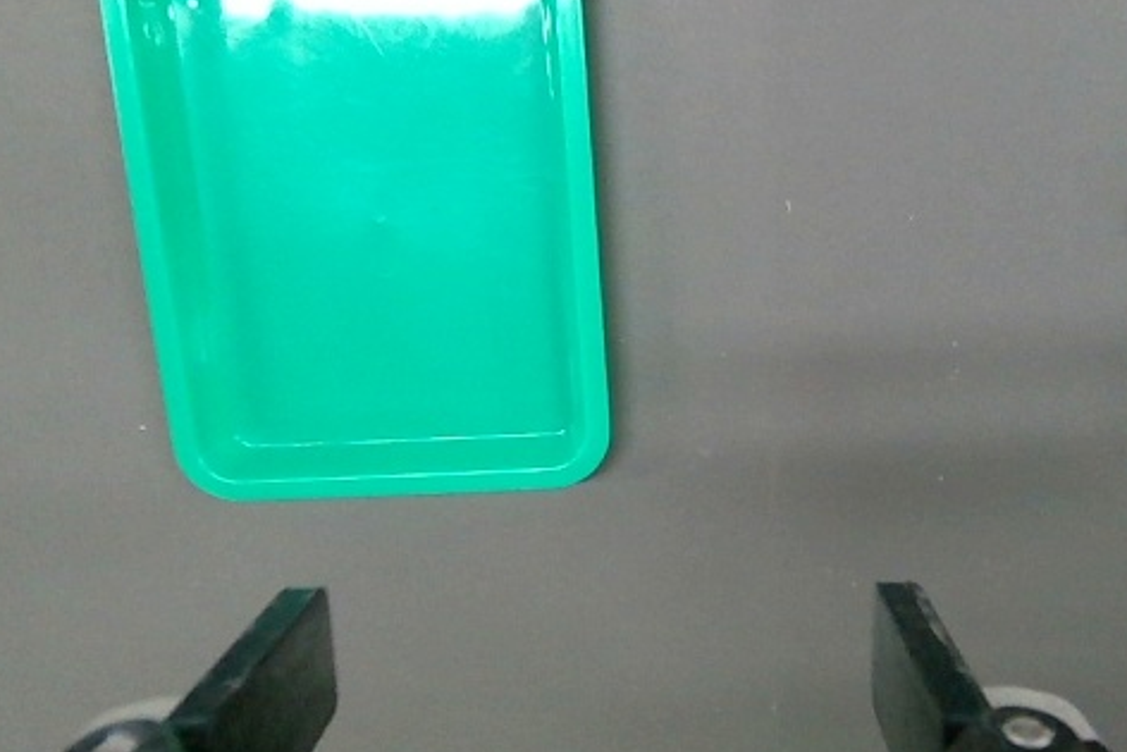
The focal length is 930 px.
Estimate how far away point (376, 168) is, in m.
0.55
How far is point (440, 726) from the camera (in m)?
0.62
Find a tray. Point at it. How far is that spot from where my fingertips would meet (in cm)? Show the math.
Where the fingertips would meet: pixel (605, 646), depth ≈ 16.4 cm
Tray: pixel (352, 94), depth ≈ 53.7 cm
Ahead = object depth - fingertip depth = 53.7 - 16.4 = 37.3 cm
Right of the fingertips ≈ -17.1 cm
Down from the fingertips ≈ -18.0 cm
Straight-line distance = √(ahead² + right² + down²) = √(37.3² + (-17.1)² + (-18.0)²) = 44.8 cm
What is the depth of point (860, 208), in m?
0.55
